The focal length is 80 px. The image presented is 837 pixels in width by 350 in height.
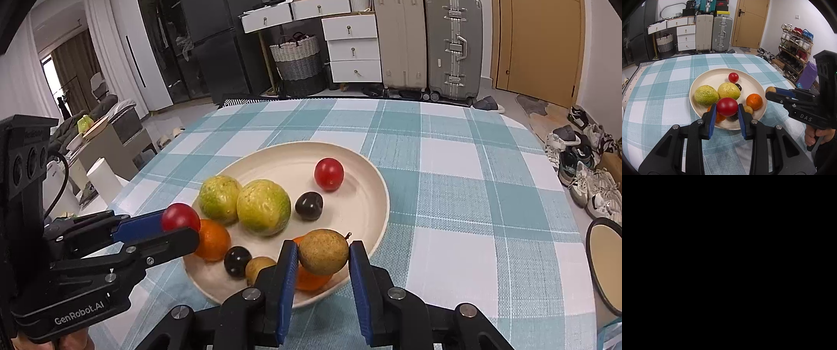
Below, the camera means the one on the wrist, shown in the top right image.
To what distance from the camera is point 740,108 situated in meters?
0.109

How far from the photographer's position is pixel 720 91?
21.3 centimetres

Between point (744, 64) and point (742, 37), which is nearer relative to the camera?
point (744, 64)

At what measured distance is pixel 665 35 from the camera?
3.896ft

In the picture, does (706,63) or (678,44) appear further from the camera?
(678,44)

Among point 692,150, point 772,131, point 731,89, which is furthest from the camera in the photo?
point 731,89

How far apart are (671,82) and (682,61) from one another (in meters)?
0.177

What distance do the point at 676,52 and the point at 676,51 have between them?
0.019m

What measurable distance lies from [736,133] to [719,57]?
0.400 meters

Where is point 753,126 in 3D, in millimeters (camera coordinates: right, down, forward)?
(26, 40, 71)

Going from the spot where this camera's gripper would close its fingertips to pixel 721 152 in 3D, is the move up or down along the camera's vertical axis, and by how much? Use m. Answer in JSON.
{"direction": "down", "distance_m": 0.116}

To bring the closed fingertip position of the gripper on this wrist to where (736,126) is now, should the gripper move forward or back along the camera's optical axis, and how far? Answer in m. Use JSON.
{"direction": "forward", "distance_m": 0.053}

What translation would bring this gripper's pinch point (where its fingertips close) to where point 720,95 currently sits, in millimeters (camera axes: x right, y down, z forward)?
(-16, -7, 81)

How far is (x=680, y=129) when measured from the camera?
65mm

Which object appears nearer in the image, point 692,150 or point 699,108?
point 692,150

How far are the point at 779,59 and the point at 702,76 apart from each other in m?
2.058

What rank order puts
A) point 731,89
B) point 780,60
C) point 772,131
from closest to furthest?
point 772,131 < point 731,89 < point 780,60

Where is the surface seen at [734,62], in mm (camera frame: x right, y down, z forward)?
(39, -119, 441)

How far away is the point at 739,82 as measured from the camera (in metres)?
0.310

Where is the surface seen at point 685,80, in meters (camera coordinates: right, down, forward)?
(-0.160, -0.016, 0.289)

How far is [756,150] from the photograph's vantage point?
42 millimetres

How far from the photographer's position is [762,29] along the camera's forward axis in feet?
7.245

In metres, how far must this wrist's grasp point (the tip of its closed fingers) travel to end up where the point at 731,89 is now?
0.080

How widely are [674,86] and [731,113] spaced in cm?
24.4

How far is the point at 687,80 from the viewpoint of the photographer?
291 mm

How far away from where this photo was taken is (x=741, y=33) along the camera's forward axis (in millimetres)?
2199

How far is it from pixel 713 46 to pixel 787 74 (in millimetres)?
1792
